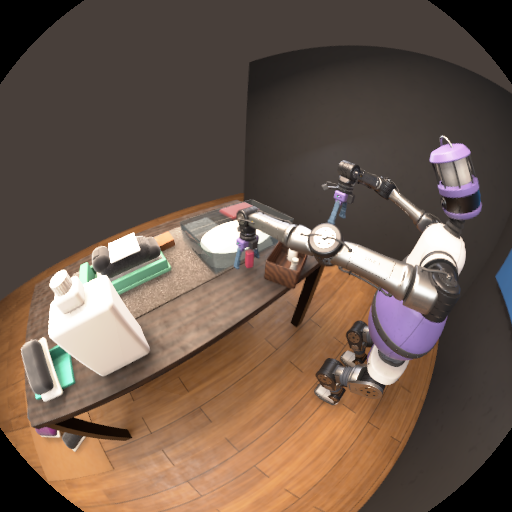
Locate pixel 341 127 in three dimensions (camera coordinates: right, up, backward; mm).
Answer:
(924, 1389, -1523)

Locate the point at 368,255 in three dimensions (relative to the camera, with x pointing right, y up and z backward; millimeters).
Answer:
(265, 1, -383)

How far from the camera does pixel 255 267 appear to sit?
0.84 meters

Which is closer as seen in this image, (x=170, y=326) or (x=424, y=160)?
(x=170, y=326)

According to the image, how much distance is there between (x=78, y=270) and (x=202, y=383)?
1.06 meters

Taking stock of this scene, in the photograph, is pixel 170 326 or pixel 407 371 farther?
pixel 407 371

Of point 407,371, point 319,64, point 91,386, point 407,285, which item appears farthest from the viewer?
point 319,64

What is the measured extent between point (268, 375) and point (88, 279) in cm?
119.4

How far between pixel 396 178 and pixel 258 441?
2.40m

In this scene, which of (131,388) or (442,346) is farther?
(442,346)

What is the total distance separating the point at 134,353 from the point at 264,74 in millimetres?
3224

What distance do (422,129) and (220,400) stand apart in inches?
106.49

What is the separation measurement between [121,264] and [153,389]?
937mm

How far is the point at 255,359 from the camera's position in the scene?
3.883 ft

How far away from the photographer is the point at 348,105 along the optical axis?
1.32 meters

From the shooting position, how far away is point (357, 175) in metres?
0.56

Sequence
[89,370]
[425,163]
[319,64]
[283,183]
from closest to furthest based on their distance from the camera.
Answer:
[89,370] → [425,163] → [319,64] → [283,183]

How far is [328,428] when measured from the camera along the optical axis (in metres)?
0.76

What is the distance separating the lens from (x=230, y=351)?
4.011ft

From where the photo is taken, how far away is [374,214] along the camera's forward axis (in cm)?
169.6

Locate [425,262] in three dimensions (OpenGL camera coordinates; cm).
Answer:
(44.8, -1.7, -34.6)

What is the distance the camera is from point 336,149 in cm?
170.1

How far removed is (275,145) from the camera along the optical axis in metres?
2.28
